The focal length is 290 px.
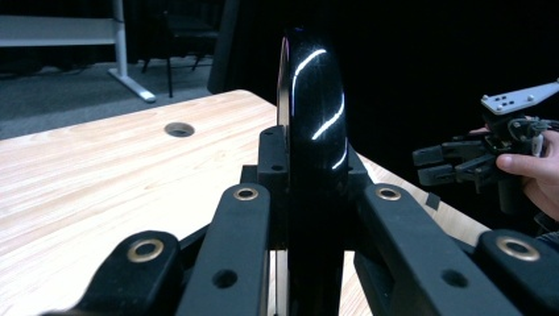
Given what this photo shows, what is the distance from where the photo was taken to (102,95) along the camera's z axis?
178.8 centimetres

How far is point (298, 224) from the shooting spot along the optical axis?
7.8 cm

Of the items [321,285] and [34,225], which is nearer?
[321,285]

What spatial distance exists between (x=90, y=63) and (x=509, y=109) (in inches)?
97.30

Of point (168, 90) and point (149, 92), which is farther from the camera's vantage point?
point (168, 90)

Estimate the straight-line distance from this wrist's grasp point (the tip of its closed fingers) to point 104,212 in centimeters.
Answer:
30.4

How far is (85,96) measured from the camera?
1.730 metres

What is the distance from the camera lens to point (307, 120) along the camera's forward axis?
0.247ft

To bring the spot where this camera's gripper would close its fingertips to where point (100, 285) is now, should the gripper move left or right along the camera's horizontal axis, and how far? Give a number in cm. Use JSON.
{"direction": "left", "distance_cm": 3.6}

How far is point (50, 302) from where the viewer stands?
0.787 ft

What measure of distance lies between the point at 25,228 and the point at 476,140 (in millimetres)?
550

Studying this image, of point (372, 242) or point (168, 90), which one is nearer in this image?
point (372, 242)

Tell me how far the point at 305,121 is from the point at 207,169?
1.225 ft

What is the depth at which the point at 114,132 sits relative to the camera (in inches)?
17.67

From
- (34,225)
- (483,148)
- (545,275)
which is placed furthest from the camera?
(483,148)

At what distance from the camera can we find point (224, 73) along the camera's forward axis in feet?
5.089

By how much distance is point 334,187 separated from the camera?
0.075 metres

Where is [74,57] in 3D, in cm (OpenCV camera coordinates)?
(-141.1, -69.9, 195.6)

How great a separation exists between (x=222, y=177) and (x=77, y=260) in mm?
199

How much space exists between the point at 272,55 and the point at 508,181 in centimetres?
126.8

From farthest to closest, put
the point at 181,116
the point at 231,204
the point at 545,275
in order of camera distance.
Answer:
the point at 181,116
the point at 231,204
the point at 545,275

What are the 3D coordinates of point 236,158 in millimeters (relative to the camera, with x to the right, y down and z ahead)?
(-69, 0, 468)

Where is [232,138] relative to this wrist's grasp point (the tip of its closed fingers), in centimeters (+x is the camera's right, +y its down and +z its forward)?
(-8.8, -3.0, 40.7)

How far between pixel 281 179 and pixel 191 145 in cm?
41.2

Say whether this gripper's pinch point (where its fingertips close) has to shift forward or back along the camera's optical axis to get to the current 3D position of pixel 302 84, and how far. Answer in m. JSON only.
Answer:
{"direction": "back", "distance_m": 0.029}

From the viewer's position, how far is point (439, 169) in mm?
371

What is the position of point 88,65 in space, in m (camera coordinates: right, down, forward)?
(-1.379, -0.678, 2.058)
